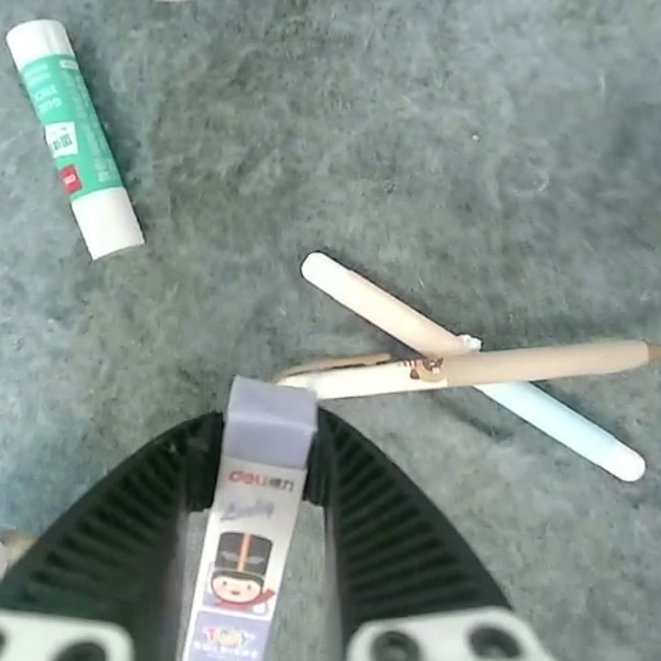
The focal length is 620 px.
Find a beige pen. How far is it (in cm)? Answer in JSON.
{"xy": [534, 364], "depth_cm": 21.8}
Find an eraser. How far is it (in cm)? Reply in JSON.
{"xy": [252, 523], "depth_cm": 12.7}
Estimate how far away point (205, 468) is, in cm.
11.9
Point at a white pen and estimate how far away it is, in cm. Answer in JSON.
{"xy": [383, 307], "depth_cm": 22.1}
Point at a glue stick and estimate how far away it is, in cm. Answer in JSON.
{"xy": [73, 138], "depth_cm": 21.4}
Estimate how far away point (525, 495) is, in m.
0.235
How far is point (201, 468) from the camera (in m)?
0.117
